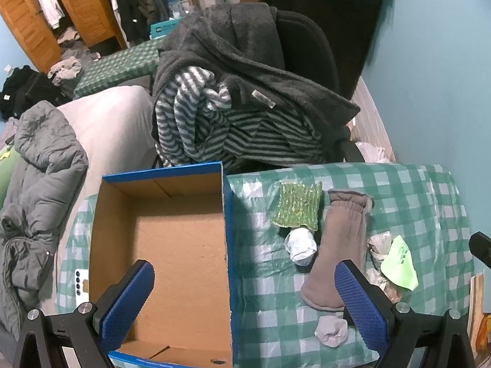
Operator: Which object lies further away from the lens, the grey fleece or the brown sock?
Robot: The grey fleece lies farther out.
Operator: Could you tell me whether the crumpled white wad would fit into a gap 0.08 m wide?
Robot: Yes.
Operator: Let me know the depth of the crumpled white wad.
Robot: It's 0.317 m away.
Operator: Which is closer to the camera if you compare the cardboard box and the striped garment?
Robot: The cardboard box is in front.
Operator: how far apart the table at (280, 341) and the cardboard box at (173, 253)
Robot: Somewhere around 0.250 m.
